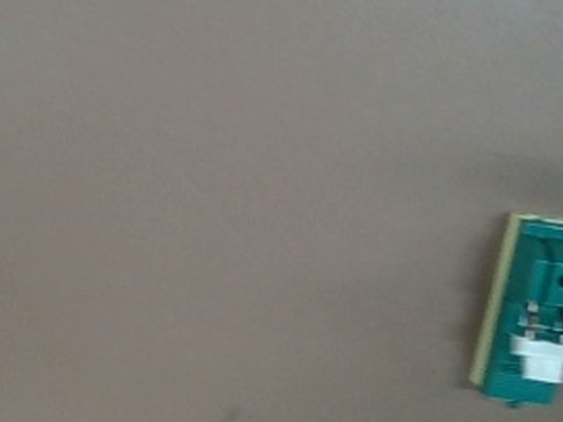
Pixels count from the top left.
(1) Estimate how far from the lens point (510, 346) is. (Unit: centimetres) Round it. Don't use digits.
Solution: fifty-three centimetres
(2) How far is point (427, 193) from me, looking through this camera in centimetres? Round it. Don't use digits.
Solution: fifty-five centimetres
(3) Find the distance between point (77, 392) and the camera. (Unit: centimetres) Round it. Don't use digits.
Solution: fifty-five centimetres
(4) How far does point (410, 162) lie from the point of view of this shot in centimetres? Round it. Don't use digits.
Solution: fifty-four centimetres
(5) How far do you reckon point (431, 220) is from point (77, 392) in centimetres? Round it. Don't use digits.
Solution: twenty-seven centimetres
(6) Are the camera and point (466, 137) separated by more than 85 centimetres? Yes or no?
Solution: no
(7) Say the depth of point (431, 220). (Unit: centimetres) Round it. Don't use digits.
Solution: fifty-five centimetres
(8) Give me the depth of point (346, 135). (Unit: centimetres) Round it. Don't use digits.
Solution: fifty-three centimetres
